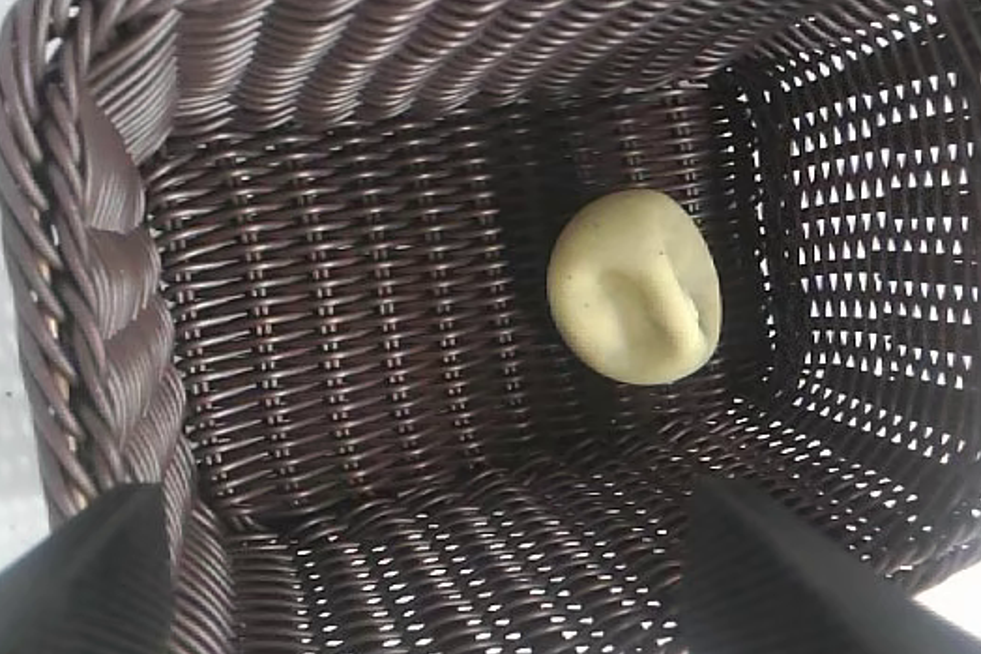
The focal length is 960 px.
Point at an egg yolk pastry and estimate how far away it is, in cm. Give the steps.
Pixel: (637, 287)
Opposite edges: (614, 194), (652, 385)
Size in the image = √((652 - 614)² + (385 - 194)²) = 195 px
Actual size ≈ 6.6 cm
Depth = focal length × actual size / size in the image = 960 × 6.6 / 195 = 32.5 cm
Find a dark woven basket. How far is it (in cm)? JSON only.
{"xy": [70, 272], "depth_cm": 18.2}
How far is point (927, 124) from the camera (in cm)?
30.7
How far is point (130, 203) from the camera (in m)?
0.248
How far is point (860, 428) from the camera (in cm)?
34.2
